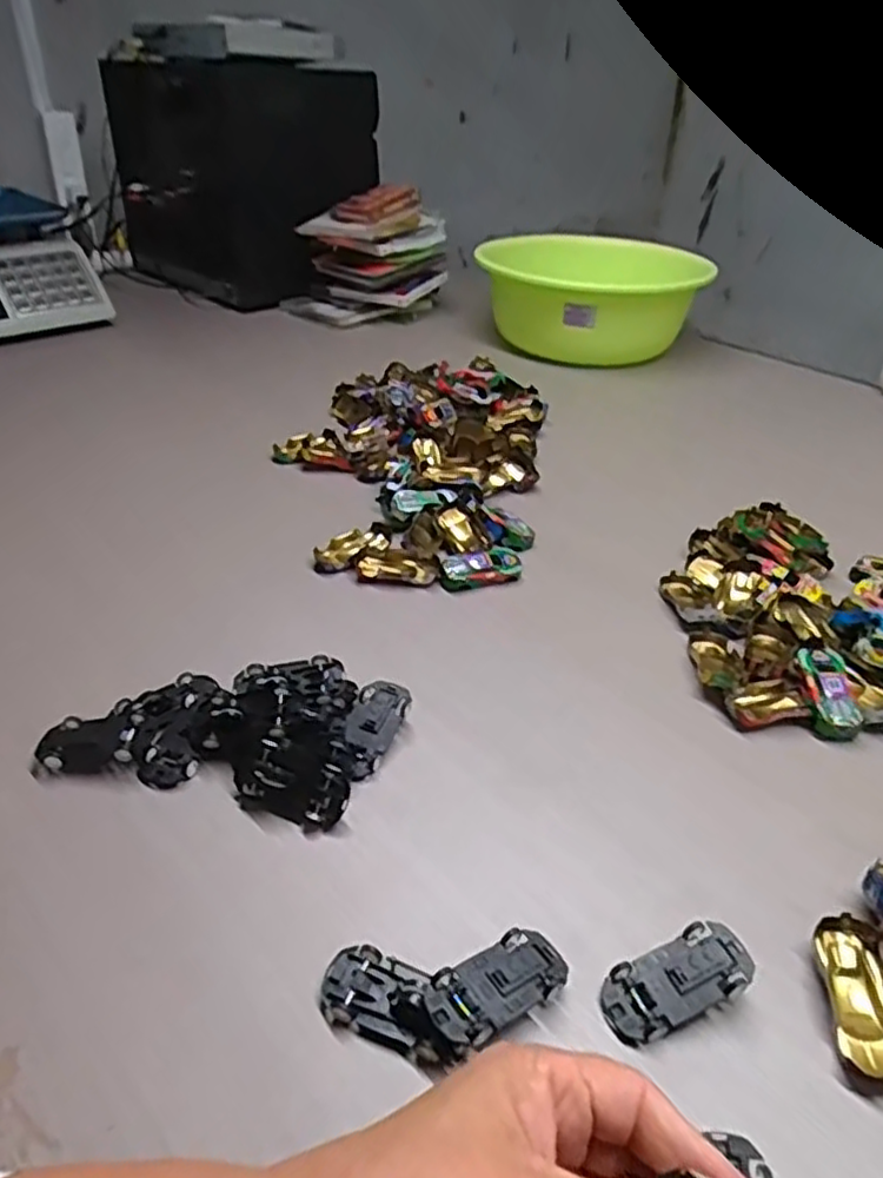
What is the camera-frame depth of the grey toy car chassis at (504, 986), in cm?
32.5
